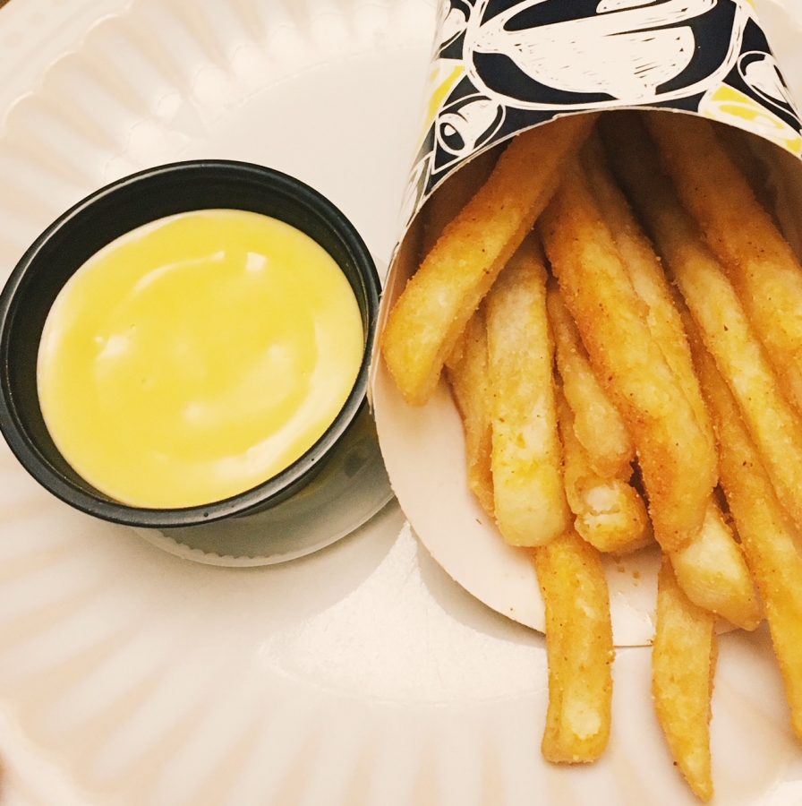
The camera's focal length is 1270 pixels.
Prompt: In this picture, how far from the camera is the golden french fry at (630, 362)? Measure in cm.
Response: Around 19.4 centimeters

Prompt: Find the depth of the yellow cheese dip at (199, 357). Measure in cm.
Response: Around 23.0 centimeters

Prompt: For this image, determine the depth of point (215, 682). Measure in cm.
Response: Around 22.6 centimeters

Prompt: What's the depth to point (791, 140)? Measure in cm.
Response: Around 19.8 centimeters

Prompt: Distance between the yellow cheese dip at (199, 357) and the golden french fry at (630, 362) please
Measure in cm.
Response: Around 8.0 centimeters

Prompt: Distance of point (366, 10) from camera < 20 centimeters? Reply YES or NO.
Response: NO

